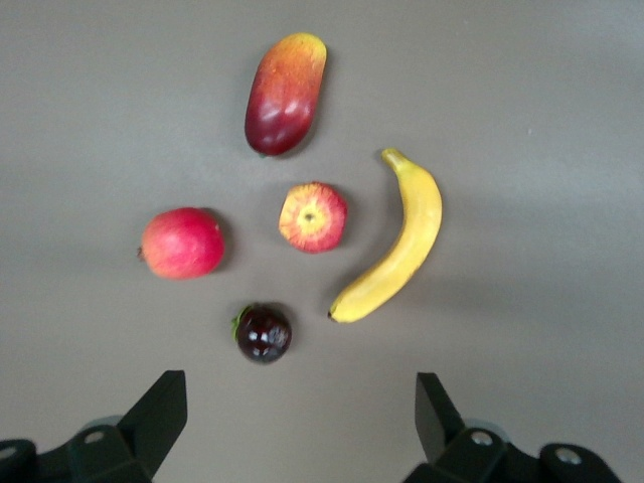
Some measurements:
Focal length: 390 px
Judged from the camera's view, is the sentence 'the banana is not on the gripper's right' true or false?
Options: true | false
-> false
If the arm must grab whichever item is horizontally nearer the right edge of the image, which does it take, the apple or the banana?
Options: the banana | the apple
-> the banana
